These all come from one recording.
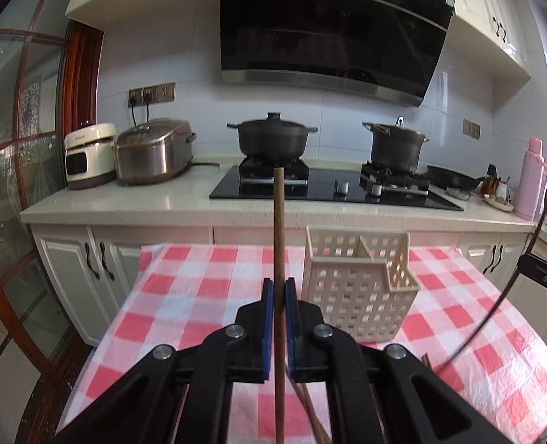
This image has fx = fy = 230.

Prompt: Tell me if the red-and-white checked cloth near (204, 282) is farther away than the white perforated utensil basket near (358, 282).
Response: yes

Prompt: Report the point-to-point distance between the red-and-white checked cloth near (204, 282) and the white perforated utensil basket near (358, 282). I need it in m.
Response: 0.289m

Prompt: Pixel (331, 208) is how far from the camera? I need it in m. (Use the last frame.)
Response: Pixel (331, 208) sits about 0.533m away.

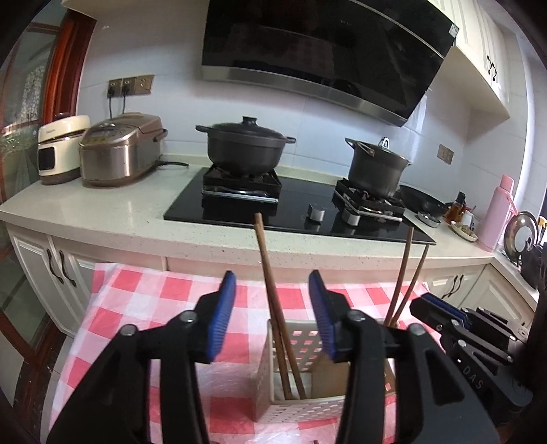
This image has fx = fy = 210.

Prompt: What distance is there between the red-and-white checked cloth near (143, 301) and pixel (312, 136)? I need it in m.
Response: About 0.867m apart.

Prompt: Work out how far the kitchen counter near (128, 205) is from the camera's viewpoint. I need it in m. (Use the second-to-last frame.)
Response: Estimated at 0.524m.

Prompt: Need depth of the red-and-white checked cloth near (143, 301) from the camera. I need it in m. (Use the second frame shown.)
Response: It's roughly 0.319m from the lens.

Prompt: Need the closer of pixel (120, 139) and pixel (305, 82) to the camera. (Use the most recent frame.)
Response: That's pixel (120, 139).

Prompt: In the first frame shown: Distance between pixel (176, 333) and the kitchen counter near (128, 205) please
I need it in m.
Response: About 0.385m.

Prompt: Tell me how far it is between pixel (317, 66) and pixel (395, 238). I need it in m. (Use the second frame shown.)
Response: 0.645m or so.

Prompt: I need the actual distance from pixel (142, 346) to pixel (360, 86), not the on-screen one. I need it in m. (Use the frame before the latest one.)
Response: Straight line: 1.099m.

